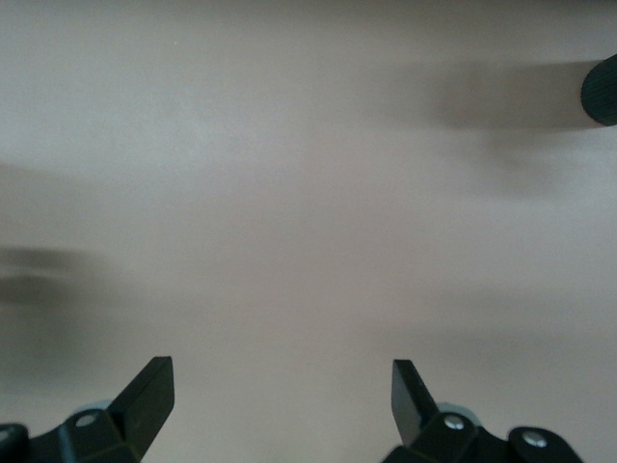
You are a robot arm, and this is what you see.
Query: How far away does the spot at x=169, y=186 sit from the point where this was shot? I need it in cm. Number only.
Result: 60.0
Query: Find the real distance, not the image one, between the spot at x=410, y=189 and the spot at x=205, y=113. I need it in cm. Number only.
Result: 34.0
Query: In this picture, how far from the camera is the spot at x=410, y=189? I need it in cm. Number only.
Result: 57.5
